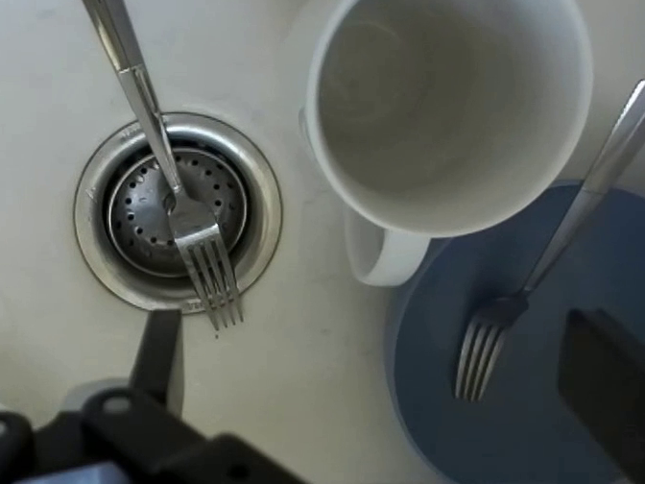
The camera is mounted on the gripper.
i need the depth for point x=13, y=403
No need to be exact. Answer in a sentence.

I'd estimate 377 mm.

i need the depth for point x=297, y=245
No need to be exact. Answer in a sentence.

I'd estimate 395 mm.

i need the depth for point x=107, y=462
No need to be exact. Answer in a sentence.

I'd estimate 106 mm.

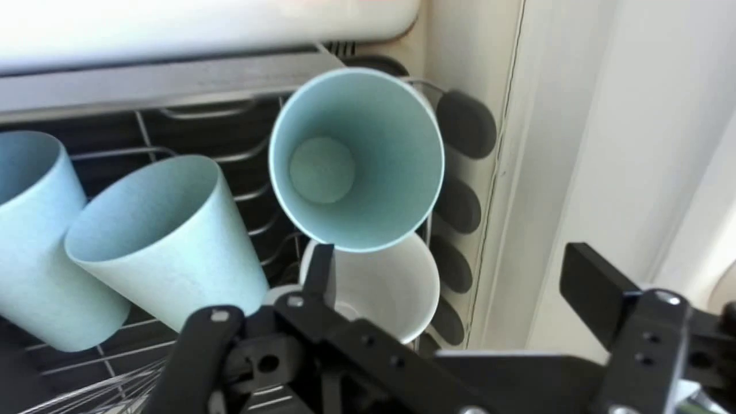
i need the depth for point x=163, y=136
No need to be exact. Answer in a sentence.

I'd estimate 288 mm.

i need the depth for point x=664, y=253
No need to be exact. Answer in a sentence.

I'd estimate 202 mm.

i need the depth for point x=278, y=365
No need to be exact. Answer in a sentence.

I'd estimate 116 mm.

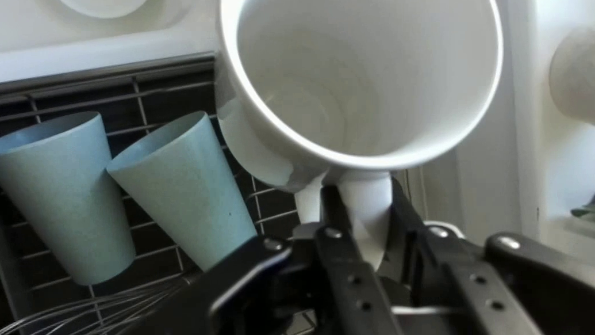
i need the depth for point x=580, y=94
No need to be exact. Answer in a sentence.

I'd estimate 259 mm.

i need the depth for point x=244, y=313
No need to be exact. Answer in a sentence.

I'd estimate 105 mm.

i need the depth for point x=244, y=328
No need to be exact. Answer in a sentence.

I'd estimate 107 mm.

